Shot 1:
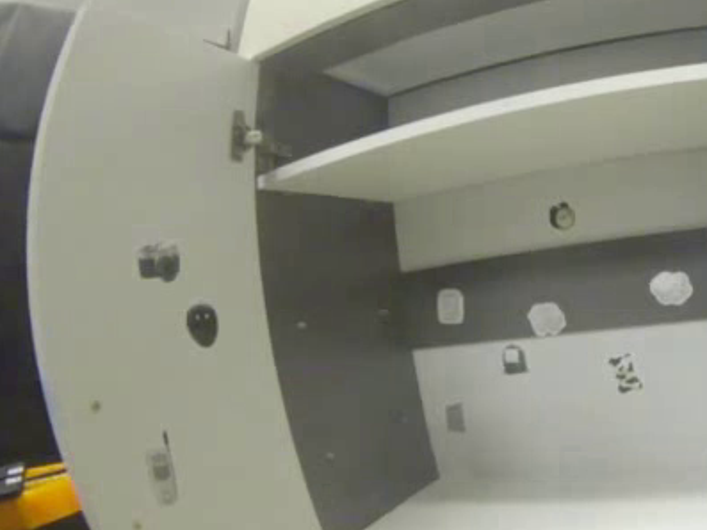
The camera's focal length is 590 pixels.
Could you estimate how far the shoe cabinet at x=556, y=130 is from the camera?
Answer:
The depth is 445 millimetres.
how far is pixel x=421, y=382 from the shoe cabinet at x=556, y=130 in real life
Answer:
Somewhere around 404 millimetres.
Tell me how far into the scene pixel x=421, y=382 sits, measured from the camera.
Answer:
Depth: 708 millimetres.
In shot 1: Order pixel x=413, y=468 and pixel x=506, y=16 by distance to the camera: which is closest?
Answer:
Pixel x=506, y=16 is in front.
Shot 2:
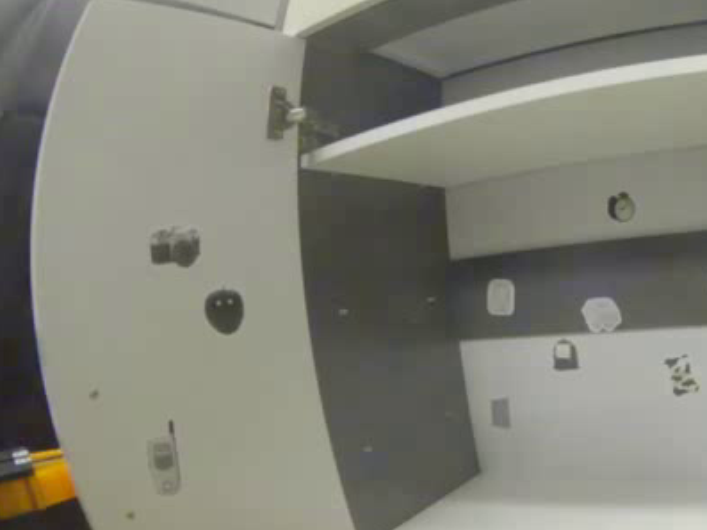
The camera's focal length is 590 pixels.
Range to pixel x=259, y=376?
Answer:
The camera is 447 millimetres from pixel x=259, y=376.
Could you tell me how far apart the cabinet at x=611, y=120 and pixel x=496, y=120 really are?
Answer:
Looks like 93 millimetres.
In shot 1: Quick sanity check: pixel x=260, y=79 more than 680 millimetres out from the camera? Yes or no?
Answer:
No
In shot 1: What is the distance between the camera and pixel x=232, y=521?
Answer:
The camera is 426 millimetres from pixel x=232, y=521.
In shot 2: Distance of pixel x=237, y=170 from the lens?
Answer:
About 454 millimetres from the camera.
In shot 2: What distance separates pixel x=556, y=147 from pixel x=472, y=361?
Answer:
Looks like 308 millimetres.
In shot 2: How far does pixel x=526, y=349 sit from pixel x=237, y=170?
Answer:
It's about 386 millimetres.
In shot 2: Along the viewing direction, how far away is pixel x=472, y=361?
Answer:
Its depth is about 662 millimetres.
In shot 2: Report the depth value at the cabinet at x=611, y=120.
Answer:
That's 409 millimetres.
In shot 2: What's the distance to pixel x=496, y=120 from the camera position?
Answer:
415 millimetres.
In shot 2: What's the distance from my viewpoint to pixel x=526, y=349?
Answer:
It's 614 millimetres away.
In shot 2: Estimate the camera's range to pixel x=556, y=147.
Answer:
It's roughly 497 millimetres from the lens.
